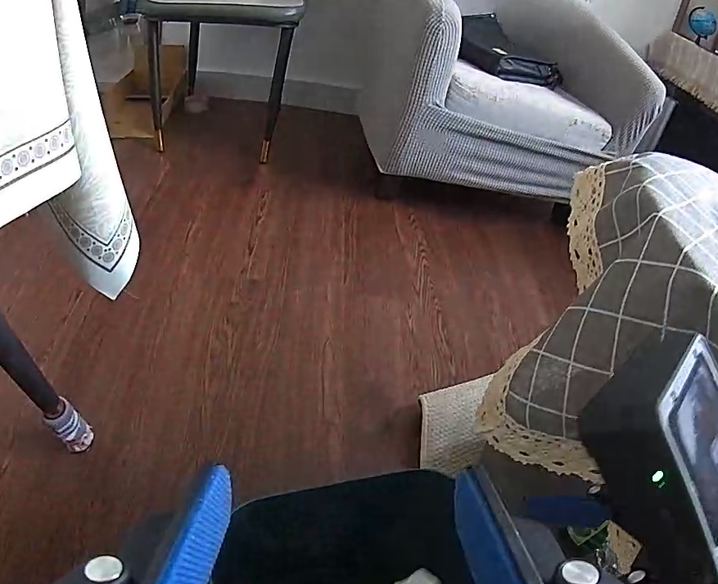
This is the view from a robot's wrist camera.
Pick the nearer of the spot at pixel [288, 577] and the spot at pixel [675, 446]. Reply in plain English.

Looks like the spot at pixel [675, 446].

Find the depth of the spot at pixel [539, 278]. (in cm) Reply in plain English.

Depth: 116.8 centimeters.

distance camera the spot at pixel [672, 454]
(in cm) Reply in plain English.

11.4 centimeters.

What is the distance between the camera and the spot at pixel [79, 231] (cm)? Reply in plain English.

The spot at pixel [79, 231] sits about 40.3 centimeters away.

